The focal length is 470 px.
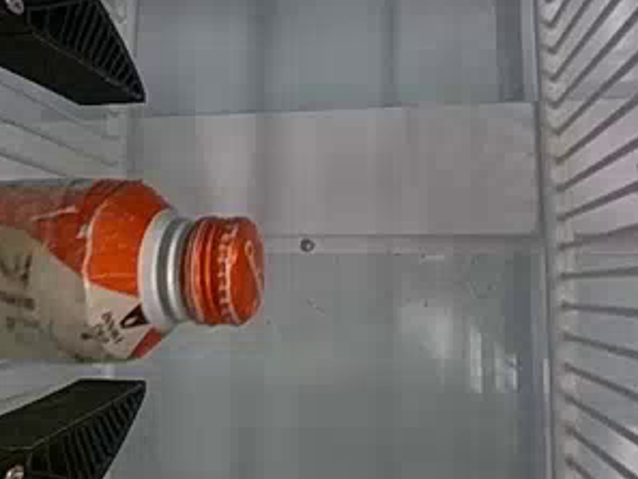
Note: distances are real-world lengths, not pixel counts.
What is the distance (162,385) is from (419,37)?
0.301 m

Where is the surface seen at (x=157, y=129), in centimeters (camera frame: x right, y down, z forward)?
(-11.3, -7.7, 32.5)

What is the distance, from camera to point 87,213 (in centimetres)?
14.1

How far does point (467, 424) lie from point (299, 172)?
0.192 metres

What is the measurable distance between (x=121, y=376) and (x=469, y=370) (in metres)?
0.236

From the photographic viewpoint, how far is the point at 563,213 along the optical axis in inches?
10.55

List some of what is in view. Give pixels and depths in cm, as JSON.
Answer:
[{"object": "cap", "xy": [226, 271], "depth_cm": 14.5}, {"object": "bottle", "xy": [46, 271], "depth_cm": 13.7}]

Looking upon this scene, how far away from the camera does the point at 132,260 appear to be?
0.461ft

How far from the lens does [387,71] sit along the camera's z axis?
326mm

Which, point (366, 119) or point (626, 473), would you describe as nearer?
point (626, 473)

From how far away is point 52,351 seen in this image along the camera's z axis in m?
0.147

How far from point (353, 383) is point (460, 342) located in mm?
73

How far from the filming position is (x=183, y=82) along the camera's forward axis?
0.343 metres

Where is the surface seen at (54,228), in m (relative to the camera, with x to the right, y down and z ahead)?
(-0.080, -0.003, 0.139)

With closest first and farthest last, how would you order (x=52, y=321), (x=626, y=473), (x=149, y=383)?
(x=52, y=321) < (x=626, y=473) < (x=149, y=383)

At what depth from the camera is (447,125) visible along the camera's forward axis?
0.983ft

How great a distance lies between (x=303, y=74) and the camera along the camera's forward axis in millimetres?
334

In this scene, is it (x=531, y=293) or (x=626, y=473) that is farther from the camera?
(x=531, y=293)
